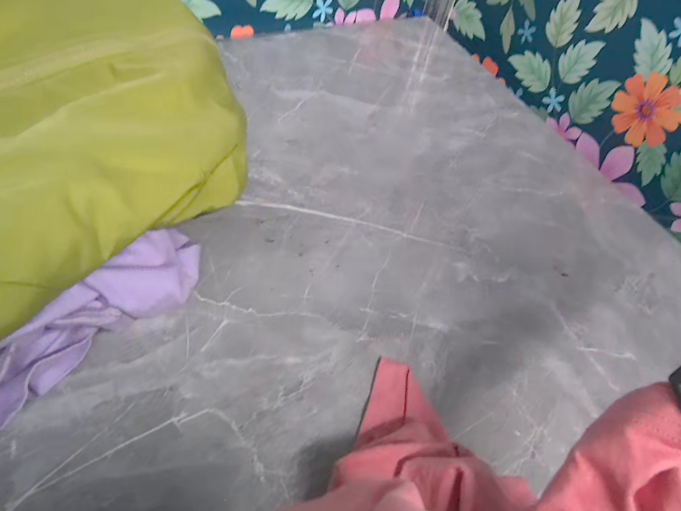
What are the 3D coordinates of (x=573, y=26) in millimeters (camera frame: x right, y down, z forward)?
(322, -293, 642)

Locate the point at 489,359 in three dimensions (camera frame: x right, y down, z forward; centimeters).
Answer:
(12.7, 8.3, 39.6)

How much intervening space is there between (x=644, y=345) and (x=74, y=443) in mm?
475

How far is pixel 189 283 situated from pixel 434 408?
20.2cm

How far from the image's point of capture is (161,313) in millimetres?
370

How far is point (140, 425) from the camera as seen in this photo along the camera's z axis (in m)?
0.319

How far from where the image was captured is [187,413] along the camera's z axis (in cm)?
32.8

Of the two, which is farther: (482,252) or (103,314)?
(482,252)

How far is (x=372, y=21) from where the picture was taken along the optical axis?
30.03 inches

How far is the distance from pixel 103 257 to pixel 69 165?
1.98 inches

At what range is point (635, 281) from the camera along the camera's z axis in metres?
0.491

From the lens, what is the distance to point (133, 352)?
1.141 ft

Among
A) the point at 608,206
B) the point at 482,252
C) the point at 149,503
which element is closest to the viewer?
the point at 149,503

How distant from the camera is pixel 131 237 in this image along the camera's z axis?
0.308 m

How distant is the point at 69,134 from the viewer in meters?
0.304

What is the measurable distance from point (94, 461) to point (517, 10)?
0.737 metres

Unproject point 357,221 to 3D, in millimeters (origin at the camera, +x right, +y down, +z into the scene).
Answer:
(17, -30, 465)

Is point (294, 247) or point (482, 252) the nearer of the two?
point (294, 247)

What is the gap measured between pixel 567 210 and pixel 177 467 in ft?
1.539

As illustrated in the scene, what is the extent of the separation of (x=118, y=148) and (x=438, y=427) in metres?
0.275

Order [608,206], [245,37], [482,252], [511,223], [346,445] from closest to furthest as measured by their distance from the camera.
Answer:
[346,445], [482,252], [511,223], [608,206], [245,37]

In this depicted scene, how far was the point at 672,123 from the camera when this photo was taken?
57.2 cm

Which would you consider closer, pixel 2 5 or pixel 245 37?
pixel 2 5
